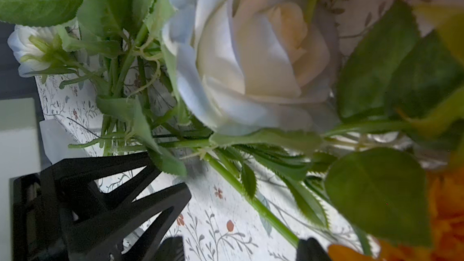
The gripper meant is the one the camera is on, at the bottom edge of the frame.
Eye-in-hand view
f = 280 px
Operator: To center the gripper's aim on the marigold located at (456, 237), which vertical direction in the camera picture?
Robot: Up.
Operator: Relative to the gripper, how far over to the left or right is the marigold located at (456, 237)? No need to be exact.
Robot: 7 centimeters to the right.
